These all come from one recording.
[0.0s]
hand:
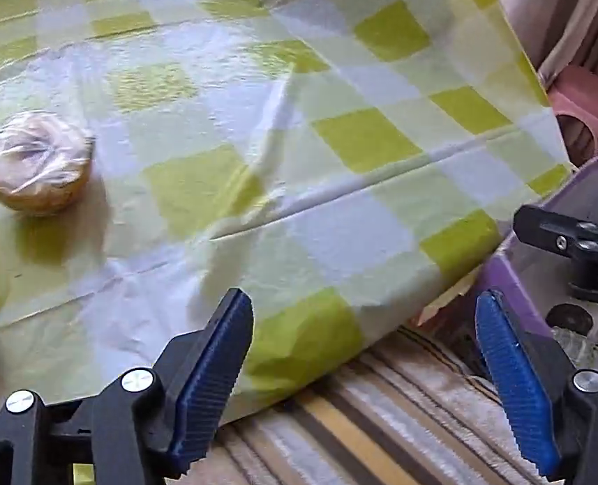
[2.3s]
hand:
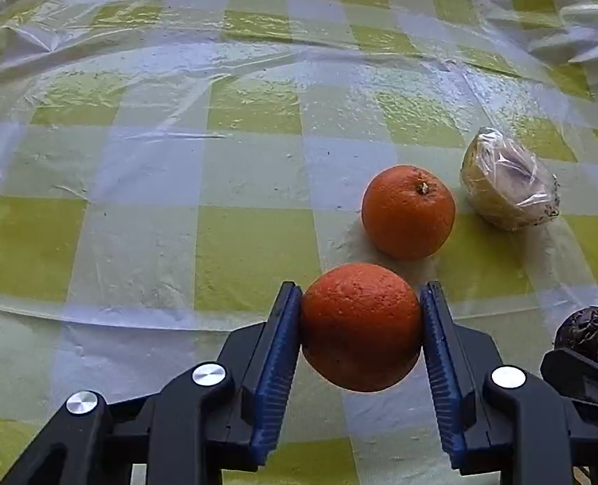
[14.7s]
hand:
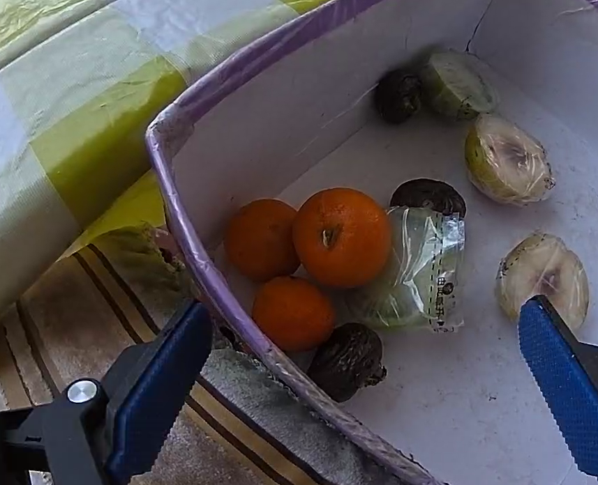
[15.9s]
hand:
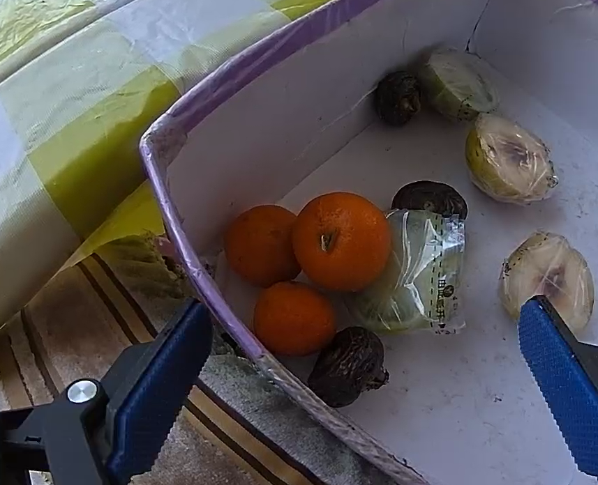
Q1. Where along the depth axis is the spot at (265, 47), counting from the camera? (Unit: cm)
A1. 14.2 cm

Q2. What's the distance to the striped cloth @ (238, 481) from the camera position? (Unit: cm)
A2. 10.8 cm

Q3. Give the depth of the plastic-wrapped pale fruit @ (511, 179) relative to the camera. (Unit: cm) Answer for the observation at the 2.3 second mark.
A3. 20.8 cm

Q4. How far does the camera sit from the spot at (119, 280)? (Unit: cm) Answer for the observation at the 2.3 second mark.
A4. 17.6 cm

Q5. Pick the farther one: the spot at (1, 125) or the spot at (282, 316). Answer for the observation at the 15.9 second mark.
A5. the spot at (282, 316)

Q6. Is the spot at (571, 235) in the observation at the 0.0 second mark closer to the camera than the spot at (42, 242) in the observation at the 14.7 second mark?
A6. no

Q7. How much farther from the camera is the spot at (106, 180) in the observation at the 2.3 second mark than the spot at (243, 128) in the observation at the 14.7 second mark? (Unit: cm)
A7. 4.2 cm

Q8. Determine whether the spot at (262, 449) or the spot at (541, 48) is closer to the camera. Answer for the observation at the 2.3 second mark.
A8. the spot at (262, 449)

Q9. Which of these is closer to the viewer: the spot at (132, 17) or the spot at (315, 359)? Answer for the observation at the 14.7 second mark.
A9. the spot at (132, 17)

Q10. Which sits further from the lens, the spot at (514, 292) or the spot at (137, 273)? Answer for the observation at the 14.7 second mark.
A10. the spot at (514, 292)

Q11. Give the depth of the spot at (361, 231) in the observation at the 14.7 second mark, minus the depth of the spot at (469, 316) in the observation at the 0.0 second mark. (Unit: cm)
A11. -6.9 cm

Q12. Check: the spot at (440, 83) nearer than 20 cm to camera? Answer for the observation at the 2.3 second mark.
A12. no

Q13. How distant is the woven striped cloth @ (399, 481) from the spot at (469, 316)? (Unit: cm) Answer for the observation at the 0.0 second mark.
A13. 13.1 cm

